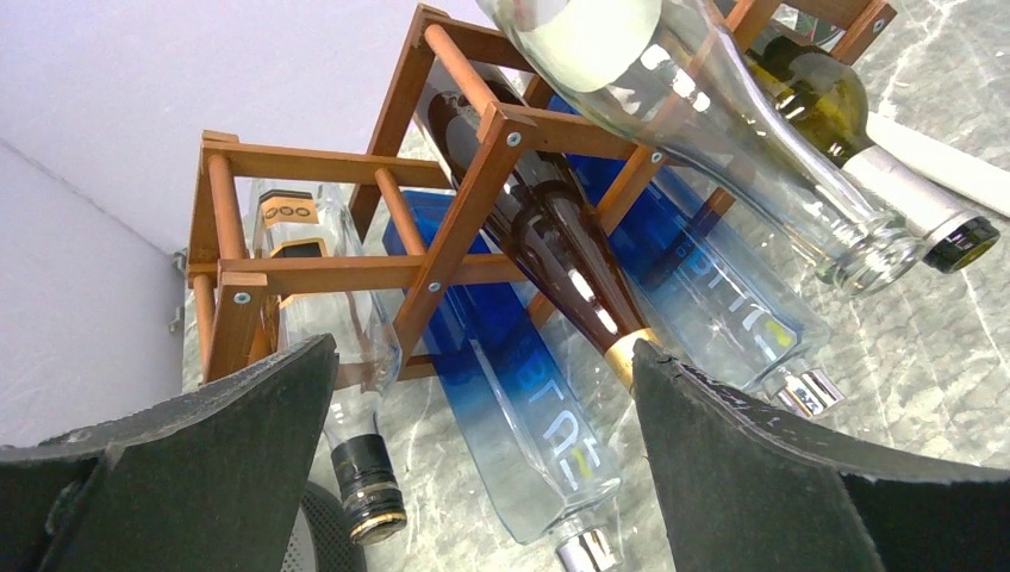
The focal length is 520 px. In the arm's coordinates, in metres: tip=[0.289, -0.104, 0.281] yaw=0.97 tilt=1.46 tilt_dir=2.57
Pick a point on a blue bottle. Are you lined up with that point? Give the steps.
Blue bottle: pixel (541, 458)
Going straight down, the gripper lands at: (582, 483)
Error right in the image ~ -0.020 m
Error up in the image ~ 0.012 m
Image right, in the arm's axes = (cos(yaw), sin(yaw)) = (cos(0.97), sin(0.97)) = (0.565, 0.825)
Image up, in the arm's axes = (-sin(yaw), cos(yaw)) = (-0.825, 0.565)
Move = error right * image right + error up * image up = -0.020 * (0.565, 0.825) + 0.012 * (-0.825, 0.565) = (-0.021, -0.010) m
Target = tip + move = (0.289, -0.104) + (-0.021, -0.010) = (0.268, -0.114) m
Length of the move = sqrt((-0.021)**2 + (-0.010)**2) = 0.023 m
Lined up (within 0.02 m)? 0.023 >= 0.02, so no
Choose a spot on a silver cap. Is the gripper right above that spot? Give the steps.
Silver cap: pixel (580, 548)
Going straight down, the gripper lands at: (582, 483)
Error right in the image ~ -0.003 m
Error up in the image ~ -0.035 m
Image right, in the arm's axes = (cos(yaw), sin(yaw)) = (cos(0.97), sin(0.97)) = (0.565, 0.825)
Image up, in the arm's axes = (-sin(yaw), cos(yaw)) = (-0.825, 0.565)
Move = error right * image right + error up * image up = -0.003 * (0.565, 0.825) + (-0.035) * (-0.825, 0.565) = (0.027, -0.022) m
Target = tip + move = (0.289, -0.104) + (0.027, -0.022) = (0.316, -0.126) m
Length of the move = sqrt(0.027**2 + (-0.022)**2) = 0.035 m
Lined up (within 0.02 m)? 0.035 >= 0.02, so no
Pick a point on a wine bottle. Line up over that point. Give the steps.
Wine bottle: pixel (541, 225)
Going straight down, the gripper lands at: (582, 483)
Error right in the image ~ -0.002 m
Error up in the image ~ 0.129 m
Image right, in the arm's axes = (cos(yaw), sin(yaw)) = (cos(0.97), sin(0.97)) = (0.565, 0.825)
Image up, in the arm's axes = (-sin(yaw), cos(yaw)) = (-0.825, 0.565)
Move = error right * image right + error up * image up = -0.002 * (0.565, 0.825) + 0.129 * (-0.825, 0.565) = (-0.108, 0.071) m
Target = tip + move = (0.289, -0.104) + (-0.108, 0.071) = (0.181, -0.033) m
Length of the move = sqrt((-0.108)**2 + 0.071**2) = 0.129 m
Already lined up (within 0.02 m)? 0.129 >= 0.02, so no
